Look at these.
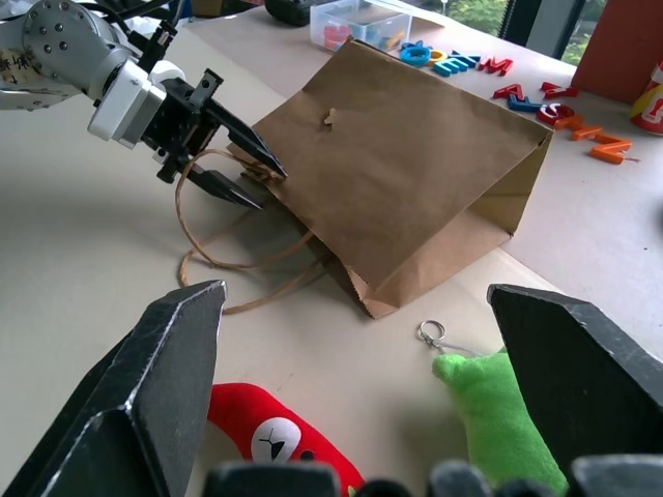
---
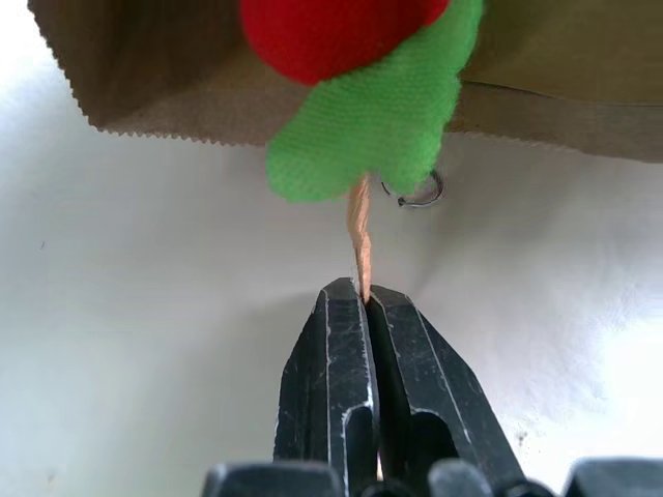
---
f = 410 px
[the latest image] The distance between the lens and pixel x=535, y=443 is 4 in.
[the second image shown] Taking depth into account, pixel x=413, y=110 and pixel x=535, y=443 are 3 in apart.
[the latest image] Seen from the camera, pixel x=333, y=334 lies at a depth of 3 in.
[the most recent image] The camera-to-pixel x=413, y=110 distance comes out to 3 in.
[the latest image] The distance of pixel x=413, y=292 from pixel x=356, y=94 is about 2 in.
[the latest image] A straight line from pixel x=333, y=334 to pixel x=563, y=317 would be 3 in long.
